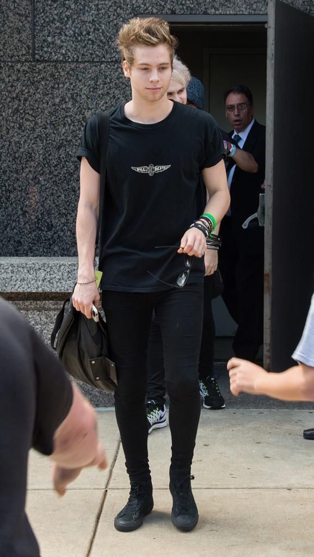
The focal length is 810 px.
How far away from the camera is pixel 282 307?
4688 mm

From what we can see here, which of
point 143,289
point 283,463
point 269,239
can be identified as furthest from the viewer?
point 269,239

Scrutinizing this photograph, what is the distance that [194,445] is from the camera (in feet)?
10.3

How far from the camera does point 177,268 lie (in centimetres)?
304

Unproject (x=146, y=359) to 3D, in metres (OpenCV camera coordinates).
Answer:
(-0.04, 0.31, 3.14)

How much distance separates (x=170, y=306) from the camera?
304cm

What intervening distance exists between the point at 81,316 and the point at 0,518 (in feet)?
6.43

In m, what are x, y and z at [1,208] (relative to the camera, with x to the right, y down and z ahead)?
(-1.02, -0.46, 5.30)

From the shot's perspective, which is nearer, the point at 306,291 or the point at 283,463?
the point at 283,463

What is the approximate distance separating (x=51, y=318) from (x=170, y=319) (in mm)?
1912

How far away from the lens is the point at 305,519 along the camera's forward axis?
10.5ft

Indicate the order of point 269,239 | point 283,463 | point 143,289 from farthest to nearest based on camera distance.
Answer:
point 269,239
point 283,463
point 143,289

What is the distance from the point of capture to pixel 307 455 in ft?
12.8

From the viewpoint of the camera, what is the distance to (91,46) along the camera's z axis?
16.5ft

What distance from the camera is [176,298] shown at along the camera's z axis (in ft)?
9.95

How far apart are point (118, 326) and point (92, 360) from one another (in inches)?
6.5

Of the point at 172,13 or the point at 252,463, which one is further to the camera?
the point at 172,13

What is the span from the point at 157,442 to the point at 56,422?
287 cm

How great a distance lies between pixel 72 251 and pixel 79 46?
129 centimetres

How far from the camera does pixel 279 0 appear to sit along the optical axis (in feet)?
14.5

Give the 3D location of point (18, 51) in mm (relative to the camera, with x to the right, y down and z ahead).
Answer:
(-868, -1424, 5094)

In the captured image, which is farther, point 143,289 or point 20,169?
point 20,169

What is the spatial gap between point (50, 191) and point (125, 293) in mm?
2339
